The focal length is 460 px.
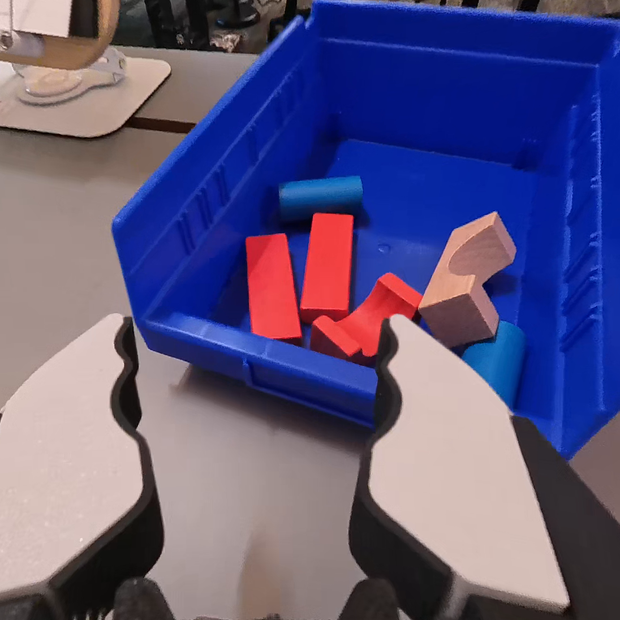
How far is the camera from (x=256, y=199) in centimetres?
33.0

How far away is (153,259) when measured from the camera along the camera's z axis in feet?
0.745

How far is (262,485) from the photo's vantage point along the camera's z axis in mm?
226

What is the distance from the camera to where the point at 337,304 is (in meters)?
0.283

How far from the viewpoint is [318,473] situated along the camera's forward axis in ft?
0.762

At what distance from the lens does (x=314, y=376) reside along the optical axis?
8.32 inches

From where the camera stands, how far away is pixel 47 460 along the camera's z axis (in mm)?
72

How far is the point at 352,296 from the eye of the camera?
30.9 cm

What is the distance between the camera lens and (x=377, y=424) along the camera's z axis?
10.9cm
